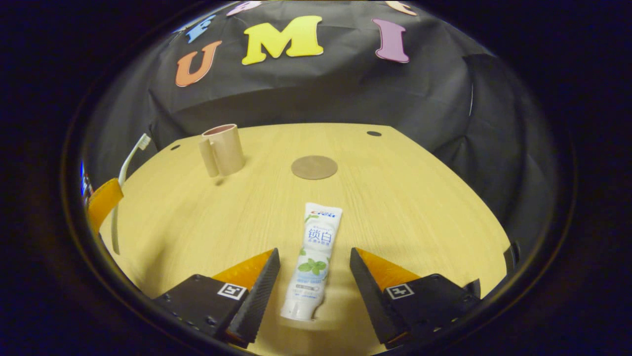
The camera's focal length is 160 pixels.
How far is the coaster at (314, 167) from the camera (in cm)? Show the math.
Actual size ~ 8.7 cm
Edges: (291, 167), (337, 167)
Apparent size = 337 - 291 = 46 px
Depth = focal length * actual size / apparent size = 160 * 8.7 / 46 = 30.3 cm
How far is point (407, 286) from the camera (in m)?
0.06
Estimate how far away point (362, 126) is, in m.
0.57
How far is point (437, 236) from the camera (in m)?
0.15
